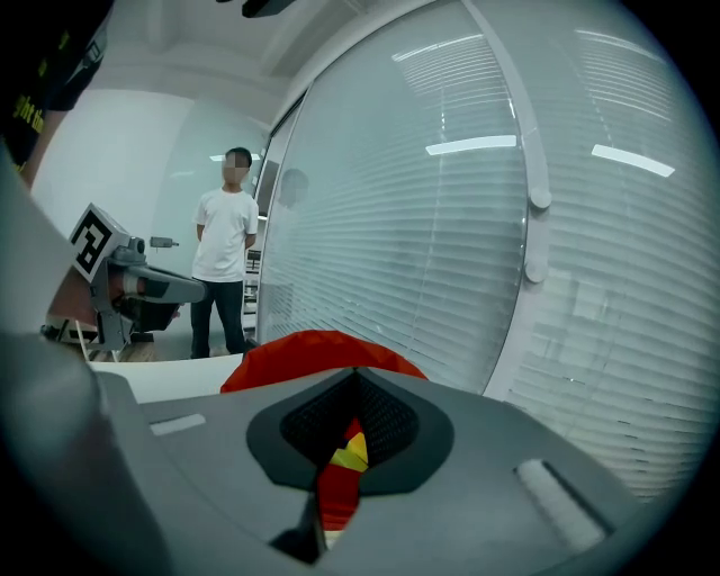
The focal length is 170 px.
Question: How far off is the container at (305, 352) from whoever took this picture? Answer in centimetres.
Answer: 18.7

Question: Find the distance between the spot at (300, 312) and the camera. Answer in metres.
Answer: 0.576

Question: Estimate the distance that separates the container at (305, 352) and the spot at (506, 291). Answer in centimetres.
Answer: 27.9

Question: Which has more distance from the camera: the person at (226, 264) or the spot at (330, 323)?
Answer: person at (226, 264)

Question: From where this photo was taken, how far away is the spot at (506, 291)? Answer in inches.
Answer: 7.6

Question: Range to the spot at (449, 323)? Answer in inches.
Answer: 9.9

